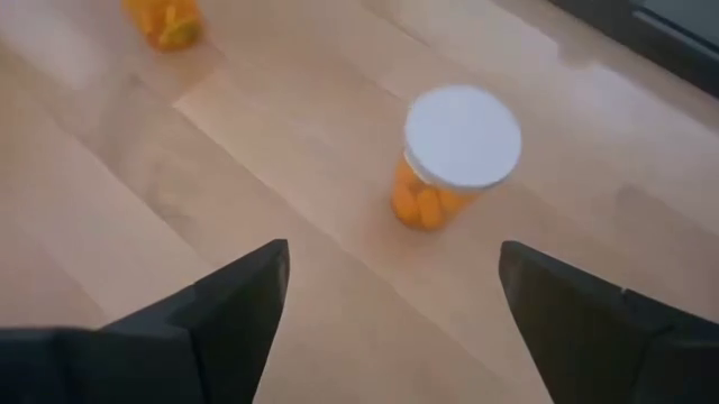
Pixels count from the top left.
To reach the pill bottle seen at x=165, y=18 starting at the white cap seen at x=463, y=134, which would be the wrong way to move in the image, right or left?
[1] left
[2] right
2
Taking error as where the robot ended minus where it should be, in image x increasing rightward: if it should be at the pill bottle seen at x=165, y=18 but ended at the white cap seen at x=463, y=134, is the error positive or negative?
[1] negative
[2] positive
2
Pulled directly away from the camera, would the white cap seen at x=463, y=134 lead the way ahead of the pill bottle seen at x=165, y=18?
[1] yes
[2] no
2
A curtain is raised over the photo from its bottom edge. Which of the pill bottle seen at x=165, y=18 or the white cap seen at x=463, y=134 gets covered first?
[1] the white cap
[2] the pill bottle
1
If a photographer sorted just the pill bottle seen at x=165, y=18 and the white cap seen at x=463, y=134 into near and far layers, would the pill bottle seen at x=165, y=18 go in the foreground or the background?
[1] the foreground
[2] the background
2
